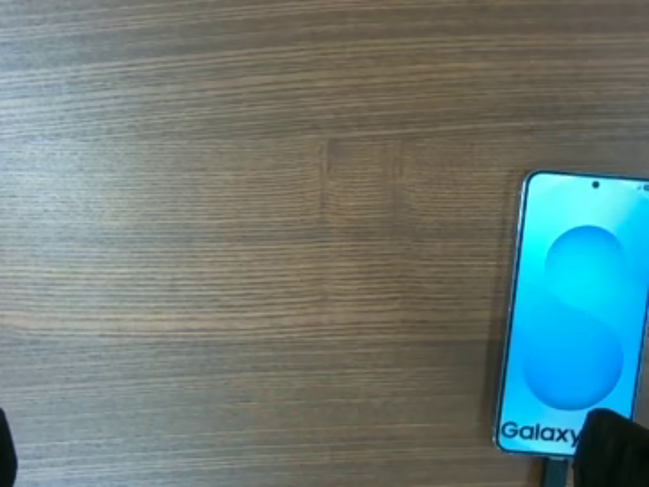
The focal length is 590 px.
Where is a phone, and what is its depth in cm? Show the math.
Pixel: (590, 223)
Opposite edges: (564, 454), (595, 176)
Apparent size = √((595 − 564)² + (454 − 176)²) = 280 px
True size ≈ 14.3 cm
Depth = focal length × true size / apparent size = 590 × 14.3 / 280 = 30.1 cm
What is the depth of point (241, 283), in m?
0.297
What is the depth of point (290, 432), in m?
0.305
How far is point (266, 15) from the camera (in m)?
0.284
